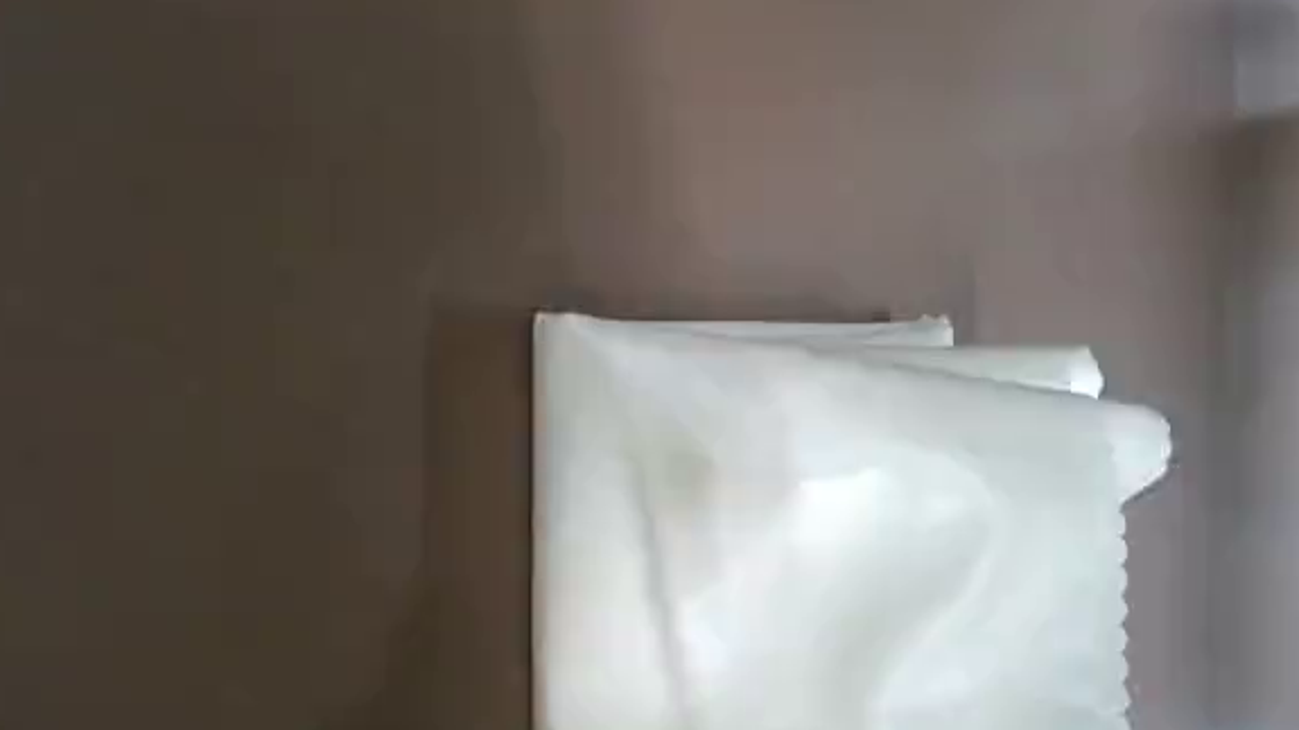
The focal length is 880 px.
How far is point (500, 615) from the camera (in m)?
0.24
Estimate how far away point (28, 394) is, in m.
0.17
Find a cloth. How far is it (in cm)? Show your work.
Position in the image: (825, 647)
Endpoints: (534, 662), (1126, 662)
Span in pixels = 1126 − 534 = 592 px
True span ≈ 15.7 cm
Depth = focal length × true span ÷ span in pixels = 880 × 15.7 ÷ 592 = 23.3 cm
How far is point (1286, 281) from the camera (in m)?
0.54
